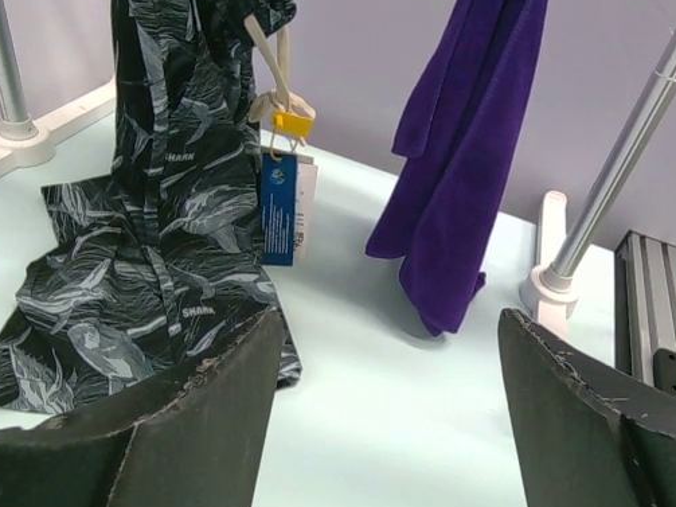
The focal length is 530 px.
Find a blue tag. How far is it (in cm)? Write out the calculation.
Position in the image: (277, 171)
Opposite edges: (276, 265), (280, 154)
Span in pixels = sqrt((280 - 276)^2 + (265 - 154)^2) = 111 px
True span ≈ 11.5 cm
Distance from the camera = focal length * true span / span in pixels = 530 * 11.5 / 111 = 54.9 cm
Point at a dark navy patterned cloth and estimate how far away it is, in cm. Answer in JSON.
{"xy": [152, 284], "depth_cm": 44.6}
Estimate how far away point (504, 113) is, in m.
0.37
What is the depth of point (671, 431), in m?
0.07
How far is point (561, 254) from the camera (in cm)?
52.8
